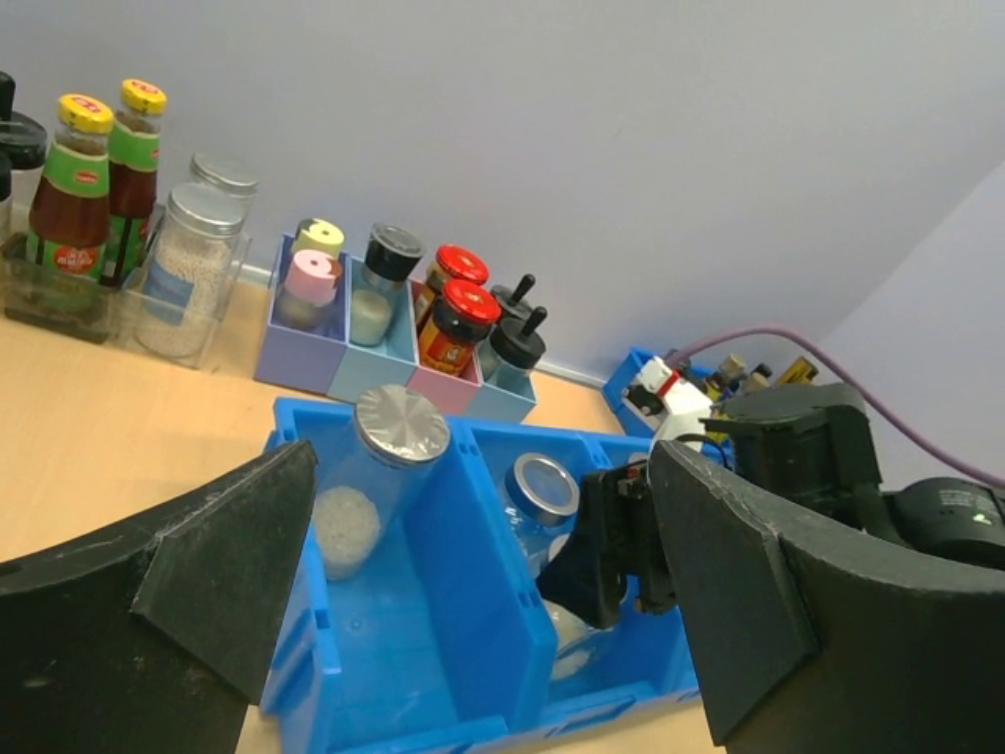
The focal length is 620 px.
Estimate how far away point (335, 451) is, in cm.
43.0
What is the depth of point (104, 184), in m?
0.467
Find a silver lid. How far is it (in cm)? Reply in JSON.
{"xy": [399, 424], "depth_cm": 40.9}
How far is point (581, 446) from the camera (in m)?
0.591
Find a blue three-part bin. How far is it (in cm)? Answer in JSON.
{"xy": [424, 652], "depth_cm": 46.9}
